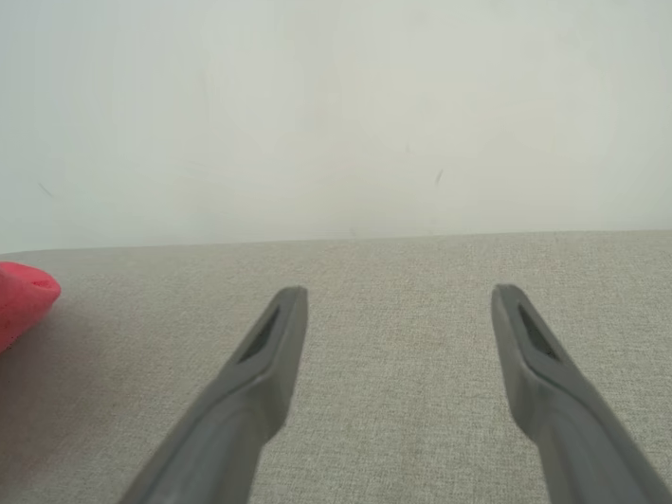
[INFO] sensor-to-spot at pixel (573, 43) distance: 41 cm
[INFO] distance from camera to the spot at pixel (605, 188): 46 cm
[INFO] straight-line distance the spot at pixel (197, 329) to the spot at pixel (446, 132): 32 cm
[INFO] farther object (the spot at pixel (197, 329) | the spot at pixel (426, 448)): the spot at pixel (197, 329)
